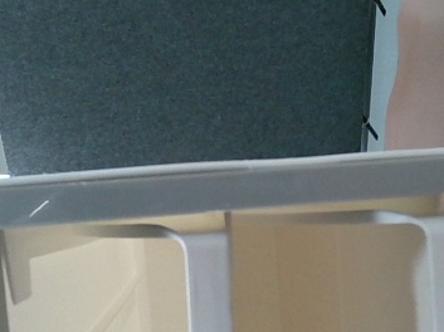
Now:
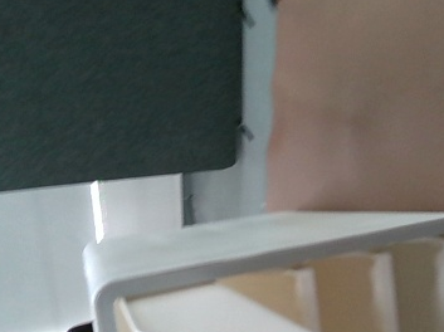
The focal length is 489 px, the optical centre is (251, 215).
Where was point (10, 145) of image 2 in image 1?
[132, 136]
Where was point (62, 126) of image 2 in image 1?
[181, 119]
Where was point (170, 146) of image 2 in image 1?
[288, 143]
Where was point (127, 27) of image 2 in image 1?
[251, 17]
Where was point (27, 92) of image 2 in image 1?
[150, 84]
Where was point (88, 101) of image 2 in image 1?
[208, 94]
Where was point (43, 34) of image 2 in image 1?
[169, 26]
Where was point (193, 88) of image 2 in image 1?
[316, 82]
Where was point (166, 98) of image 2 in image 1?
[287, 93]
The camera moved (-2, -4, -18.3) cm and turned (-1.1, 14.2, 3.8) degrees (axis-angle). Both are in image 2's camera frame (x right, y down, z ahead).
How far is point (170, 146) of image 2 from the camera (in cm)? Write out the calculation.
Same point in image 1: (288, 143)
Lens distortion: small
With the camera's turn undone = (288, 143) rotated by (1.1, -14.2, -3.8) degrees = (161, 134)
Disparity in y = 134 - 146 = -12 px
Pixels from centre = 134 - 215 = -81 px
Depth = (focal length * move down - pixels from centre * move ahead) / disparity = (489 * (-4) - (-81) * (-18.3)) / (-12) = (-1956 - 1482.3) / (-12) = -3438.3 / (-12) = 286.5 cm
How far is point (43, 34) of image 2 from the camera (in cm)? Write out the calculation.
Same point in image 1: (169, 26)
Lens distortion: small
With the camera's turn undone = (169, 26) rotated by (1.1, -14.2, -3.8) degrees = (21, 10)
Disparity in y = 10 - 34 = -24 px
Pixels from centre = 10 - 215 = -205 px
Depth = (focal length * move down - pixels from centre * move ahead) / disparity = (489 * (-4) - (-205) * (-18.3)) / (-24) = (-1956 - 3751.5) / (-24) = -5707.5 / (-24) = 237.8 cm
